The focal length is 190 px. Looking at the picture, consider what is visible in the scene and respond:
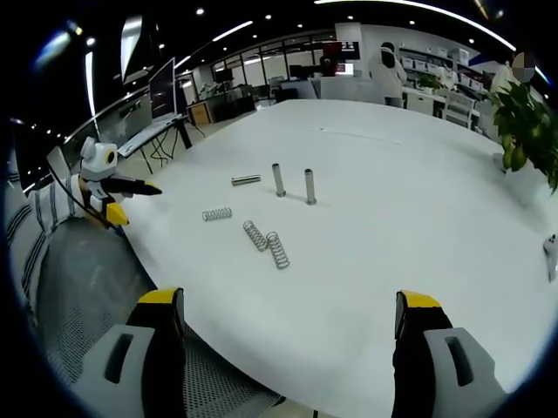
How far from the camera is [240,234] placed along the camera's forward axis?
0.268 meters

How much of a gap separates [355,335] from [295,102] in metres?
1.192

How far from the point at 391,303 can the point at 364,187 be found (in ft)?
0.676

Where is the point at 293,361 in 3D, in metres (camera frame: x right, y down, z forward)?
(0.007, 0.142, 0.134)

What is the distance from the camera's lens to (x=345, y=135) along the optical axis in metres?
0.491

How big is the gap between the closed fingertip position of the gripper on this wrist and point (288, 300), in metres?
0.068

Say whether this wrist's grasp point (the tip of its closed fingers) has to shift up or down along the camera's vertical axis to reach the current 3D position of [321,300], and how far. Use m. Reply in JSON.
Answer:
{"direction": "down", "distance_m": 0.031}

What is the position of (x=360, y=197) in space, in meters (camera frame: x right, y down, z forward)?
(0.123, -0.026, 0.287)

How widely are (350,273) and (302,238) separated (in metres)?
0.080

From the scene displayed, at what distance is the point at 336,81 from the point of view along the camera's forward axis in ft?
3.343

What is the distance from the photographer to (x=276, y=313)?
175 mm

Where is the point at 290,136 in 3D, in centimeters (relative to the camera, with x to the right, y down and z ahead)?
(1.5, -23.6, 53.7)

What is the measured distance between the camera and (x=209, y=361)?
0.152 m

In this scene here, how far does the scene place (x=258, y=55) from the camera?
13.066ft

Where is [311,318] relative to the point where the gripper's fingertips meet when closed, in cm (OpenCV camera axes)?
(2.2, 4.7, 4.1)

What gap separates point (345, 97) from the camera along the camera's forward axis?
1048mm

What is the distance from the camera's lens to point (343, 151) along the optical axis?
16.30 inches

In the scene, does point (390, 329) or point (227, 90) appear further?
point (227, 90)

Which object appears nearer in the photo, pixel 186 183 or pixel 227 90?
pixel 186 183

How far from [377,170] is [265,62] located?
5790mm

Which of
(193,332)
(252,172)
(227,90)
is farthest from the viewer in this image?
(227,90)

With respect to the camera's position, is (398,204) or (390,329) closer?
(390,329)

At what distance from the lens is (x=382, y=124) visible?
0.560 metres

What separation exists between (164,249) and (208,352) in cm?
18.9

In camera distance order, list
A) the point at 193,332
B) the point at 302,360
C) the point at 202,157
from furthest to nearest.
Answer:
the point at 202,157, the point at 193,332, the point at 302,360

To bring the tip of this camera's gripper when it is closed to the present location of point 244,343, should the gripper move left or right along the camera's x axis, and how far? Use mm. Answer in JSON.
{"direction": "left", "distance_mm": 47}

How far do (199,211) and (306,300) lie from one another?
25.6 cm
